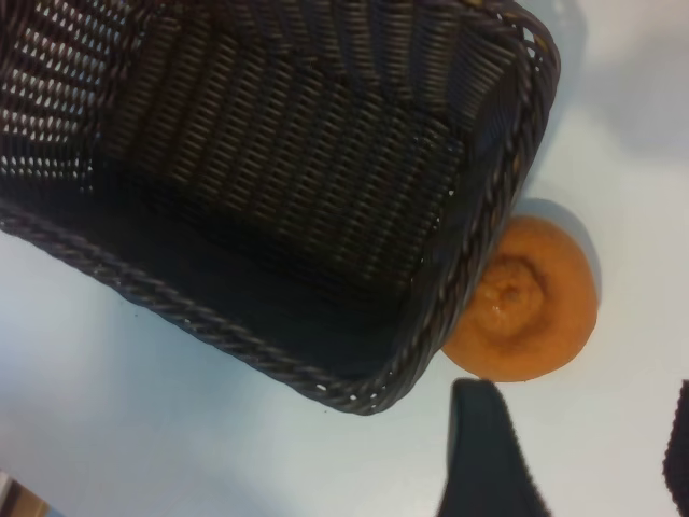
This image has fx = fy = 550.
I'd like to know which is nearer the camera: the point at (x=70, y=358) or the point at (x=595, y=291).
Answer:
The point at (x=595, y=291).
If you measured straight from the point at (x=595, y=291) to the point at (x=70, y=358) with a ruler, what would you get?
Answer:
14.7 in.
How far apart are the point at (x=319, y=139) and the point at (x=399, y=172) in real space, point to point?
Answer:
2.3 in.
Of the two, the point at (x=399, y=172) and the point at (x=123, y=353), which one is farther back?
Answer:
The point at (x=123, y=353).
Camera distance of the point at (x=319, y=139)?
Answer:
14.4 in.
